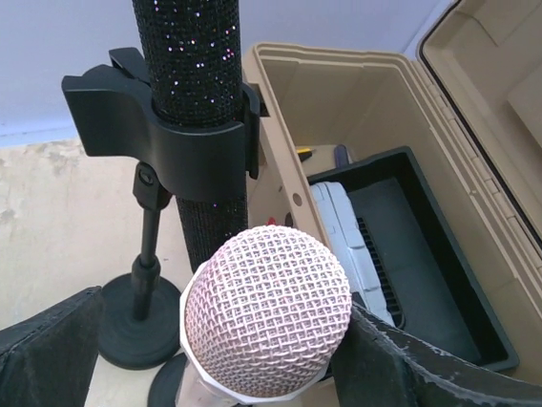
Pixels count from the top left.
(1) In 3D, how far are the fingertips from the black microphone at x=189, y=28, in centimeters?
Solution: about 9.6 centimeters
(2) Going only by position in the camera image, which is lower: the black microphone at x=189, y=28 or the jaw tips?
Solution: the jaw tips
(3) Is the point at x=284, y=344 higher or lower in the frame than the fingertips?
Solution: lower
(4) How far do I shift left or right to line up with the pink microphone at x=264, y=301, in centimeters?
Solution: 1.5 centimeters to the right
